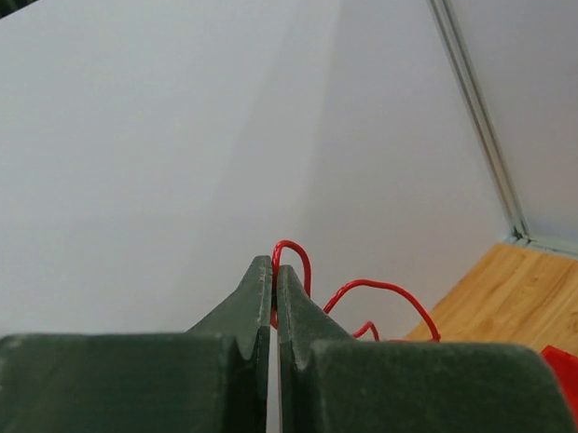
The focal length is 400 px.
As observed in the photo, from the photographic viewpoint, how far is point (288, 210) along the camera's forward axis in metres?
0.78

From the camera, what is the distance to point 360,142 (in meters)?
0.83

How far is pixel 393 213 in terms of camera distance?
0.90m

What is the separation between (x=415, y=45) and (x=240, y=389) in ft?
3.05

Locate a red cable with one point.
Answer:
(379, 284)

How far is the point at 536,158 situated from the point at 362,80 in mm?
447

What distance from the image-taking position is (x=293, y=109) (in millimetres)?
747

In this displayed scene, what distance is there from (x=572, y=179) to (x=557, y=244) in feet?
0.65

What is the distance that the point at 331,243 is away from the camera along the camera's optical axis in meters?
0.83

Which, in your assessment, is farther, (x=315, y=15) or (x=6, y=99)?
(x=315, y=15)

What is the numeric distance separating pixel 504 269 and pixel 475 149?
299mm

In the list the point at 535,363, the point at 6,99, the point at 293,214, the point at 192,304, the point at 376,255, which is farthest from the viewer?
the point at 376,255

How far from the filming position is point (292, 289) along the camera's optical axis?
0.11 meters

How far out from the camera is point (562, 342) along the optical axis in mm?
766

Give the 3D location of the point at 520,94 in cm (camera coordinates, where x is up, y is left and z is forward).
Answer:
(25.6, -48.4, 85.1)

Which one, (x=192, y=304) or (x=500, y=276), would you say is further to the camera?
(x=500, y=276)

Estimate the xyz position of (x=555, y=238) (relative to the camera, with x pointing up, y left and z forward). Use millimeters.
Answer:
(-56, -662, 1012)

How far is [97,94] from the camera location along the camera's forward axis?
0.59 metres
